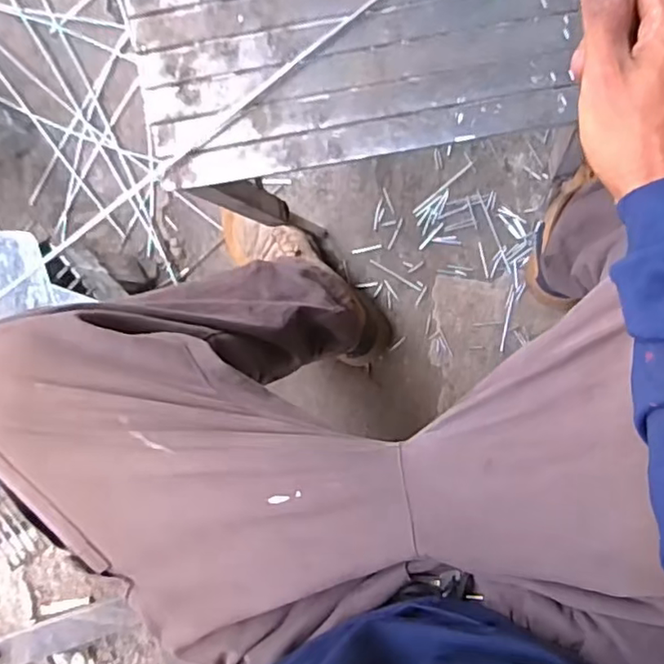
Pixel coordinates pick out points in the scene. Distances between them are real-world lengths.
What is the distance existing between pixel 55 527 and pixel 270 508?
15.3cm

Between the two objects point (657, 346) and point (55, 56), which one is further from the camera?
point (55, 56)

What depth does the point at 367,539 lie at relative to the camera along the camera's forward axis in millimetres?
393

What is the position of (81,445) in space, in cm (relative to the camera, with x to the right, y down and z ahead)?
(-16.2, 8.0, 43.5)

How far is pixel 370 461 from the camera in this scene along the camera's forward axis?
1.353 ft

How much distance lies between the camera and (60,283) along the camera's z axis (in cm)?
77.0

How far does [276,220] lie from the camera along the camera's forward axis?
68.2 cm

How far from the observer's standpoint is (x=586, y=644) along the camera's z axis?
36.2 cm

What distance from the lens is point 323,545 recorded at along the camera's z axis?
402 millimetres

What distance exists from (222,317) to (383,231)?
344 mm

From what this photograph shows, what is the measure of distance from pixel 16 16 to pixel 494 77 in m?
0.802

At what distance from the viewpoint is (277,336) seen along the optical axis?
0.641 metres

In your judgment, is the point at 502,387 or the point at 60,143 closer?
the point at 502,387

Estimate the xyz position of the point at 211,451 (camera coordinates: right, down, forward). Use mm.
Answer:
(-79, 86, 431)

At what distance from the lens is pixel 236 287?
0.688 m

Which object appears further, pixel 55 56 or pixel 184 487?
pixel 55 56

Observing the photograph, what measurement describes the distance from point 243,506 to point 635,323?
0.287 metres

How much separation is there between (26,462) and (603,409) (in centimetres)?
38.8

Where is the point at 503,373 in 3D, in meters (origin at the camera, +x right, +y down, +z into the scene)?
(0.123, 0.030, 0.399)

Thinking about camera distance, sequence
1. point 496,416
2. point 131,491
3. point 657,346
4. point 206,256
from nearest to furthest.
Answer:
1. point 657,346
2. point 496,416
3. point 131,491
4. point 206,256

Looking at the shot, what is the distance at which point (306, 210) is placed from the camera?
89.0 cm

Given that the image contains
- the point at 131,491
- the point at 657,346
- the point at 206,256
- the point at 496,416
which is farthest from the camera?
the point at 206,256

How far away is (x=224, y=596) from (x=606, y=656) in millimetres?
271
